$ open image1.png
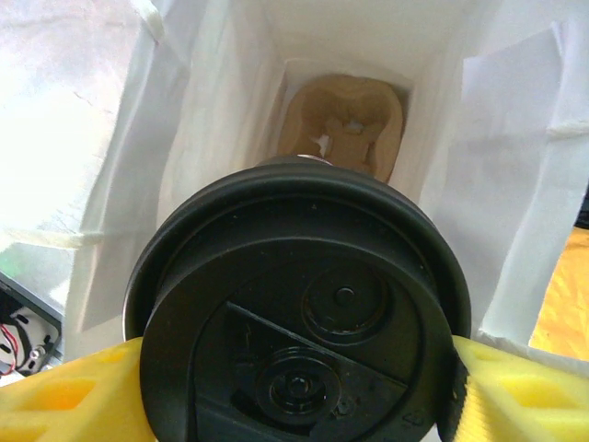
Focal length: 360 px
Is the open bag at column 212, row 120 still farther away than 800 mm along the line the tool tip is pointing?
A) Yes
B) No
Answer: B) No
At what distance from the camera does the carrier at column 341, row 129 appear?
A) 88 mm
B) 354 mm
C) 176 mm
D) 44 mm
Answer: B) 354 mm
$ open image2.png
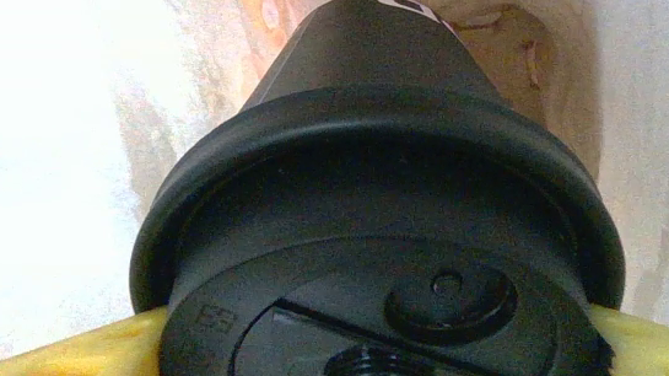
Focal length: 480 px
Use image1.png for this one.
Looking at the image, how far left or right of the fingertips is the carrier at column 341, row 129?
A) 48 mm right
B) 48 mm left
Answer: A) 48 mm right
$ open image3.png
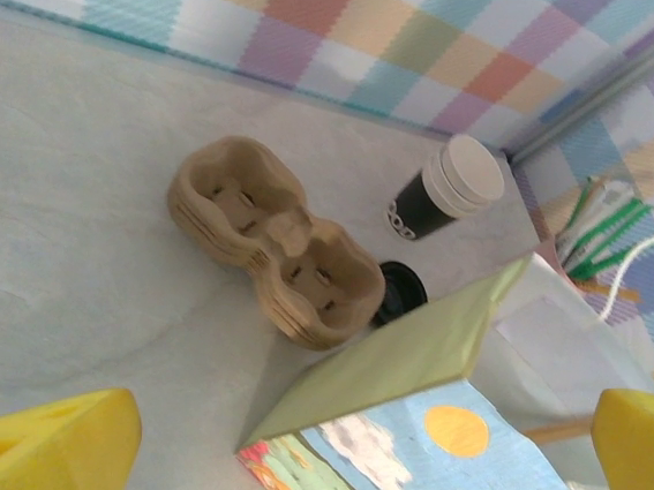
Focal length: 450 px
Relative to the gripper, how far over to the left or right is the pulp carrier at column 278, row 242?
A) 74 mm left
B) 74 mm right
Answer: A) 74 mm left
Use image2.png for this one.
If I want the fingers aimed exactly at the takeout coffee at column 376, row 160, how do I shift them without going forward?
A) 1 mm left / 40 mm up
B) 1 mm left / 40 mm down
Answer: A) 1 mm left / 40 mm up
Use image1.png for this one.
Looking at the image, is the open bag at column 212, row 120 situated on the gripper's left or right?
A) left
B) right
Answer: A) left
